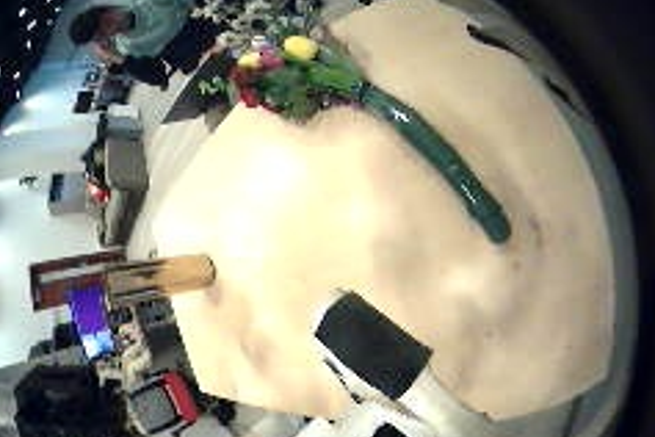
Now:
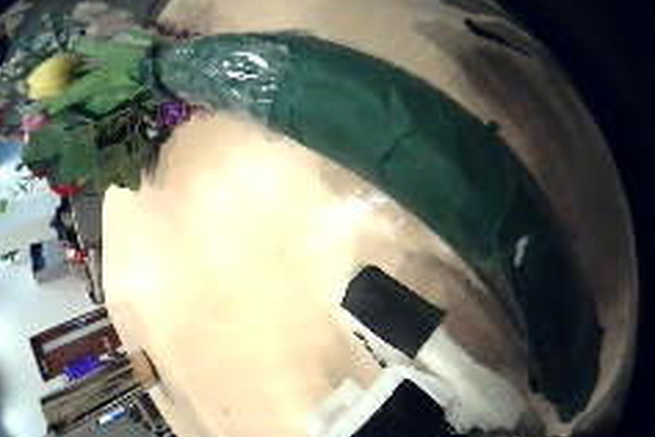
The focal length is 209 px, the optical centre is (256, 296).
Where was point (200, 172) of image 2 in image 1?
[347, 129]
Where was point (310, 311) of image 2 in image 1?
[393, 194]
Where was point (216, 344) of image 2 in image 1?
[324, 219]
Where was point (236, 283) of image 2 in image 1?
[355, 181]
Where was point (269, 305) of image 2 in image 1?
[372, 192]
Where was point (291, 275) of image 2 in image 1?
[387, 179]
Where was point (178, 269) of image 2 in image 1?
[307, 174]
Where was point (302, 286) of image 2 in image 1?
[391, 183]
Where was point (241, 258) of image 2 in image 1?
[362, 170]
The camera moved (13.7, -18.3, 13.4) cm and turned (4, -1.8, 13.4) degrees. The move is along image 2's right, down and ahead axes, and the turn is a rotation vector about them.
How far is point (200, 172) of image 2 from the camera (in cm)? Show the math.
Match in image 1: (347, 129)
Lens distortion: too large to triangulate
Depth ≈ 14.9 cm
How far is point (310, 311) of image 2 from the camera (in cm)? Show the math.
Match in image 1: (393, 194)
Lens distortion: too large to triangulate
Depth ≈ 12.3 cm
